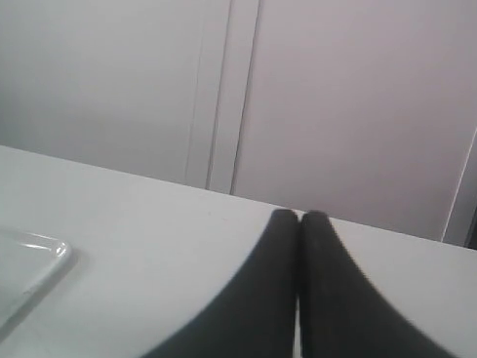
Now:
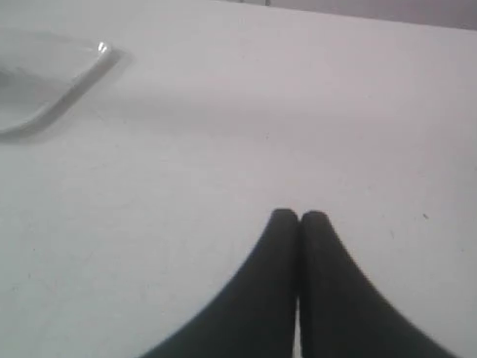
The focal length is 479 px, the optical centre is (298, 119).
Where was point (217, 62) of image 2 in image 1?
[173, 270]
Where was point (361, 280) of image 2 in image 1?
on the gripper
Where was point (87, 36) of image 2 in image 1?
[47, 231]
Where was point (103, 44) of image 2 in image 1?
[63, 245]
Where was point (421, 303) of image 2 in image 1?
out of view
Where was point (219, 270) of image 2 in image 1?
out of view
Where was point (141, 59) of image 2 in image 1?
[98, 263]
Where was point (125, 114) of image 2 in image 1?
[70, 340]
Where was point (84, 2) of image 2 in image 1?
[51, 185]
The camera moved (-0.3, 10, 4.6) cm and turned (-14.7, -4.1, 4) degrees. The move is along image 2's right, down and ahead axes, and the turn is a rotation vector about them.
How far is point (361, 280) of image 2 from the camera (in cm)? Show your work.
Same point in image 1: it moves with the camera, so can't triangulate
Depth ≈ 8.5 cm
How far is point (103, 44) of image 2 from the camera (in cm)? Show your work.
Same point in image 1: (63, 245)
Lens distortion: small
Without the rotation = (63, 245) rotated by (14.7, 4.1, -4) degrees = (116, 131)
Disparity in y = 131 - 44 = 87 px
Pixels from centre = 131 - 119 = 12 px
Depth = (focal length * move down - pixels from centre * move ahead) / disparity = (479 * 10 - 12 * 4.6) / 87 = (4790 - 55.2) / 87 = 4734.8 / 87 = 54.4 cm
